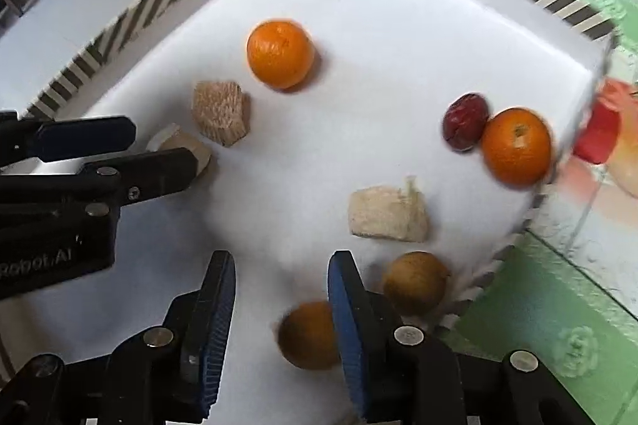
> Longest side of the pale chunk at (388, 213) — how long? I need it in centimeters. No need to be exact. Don't use digits.
three centimetres
> Distance of the round brown fruit at (309, 335) from the lens? I need it in centimeters. No need to be exact. Don't use digits.
twelve centimetres
> Determine the physical width of the pale chunk at (388, 213). I need it in centimeters. No need to be exact. Don't use digits.
two centimetres
> Find the depth of the pale chunk at (388, 213). I need it in centimeters. No need to be exact. Don't use digits.
thirteen centimetres
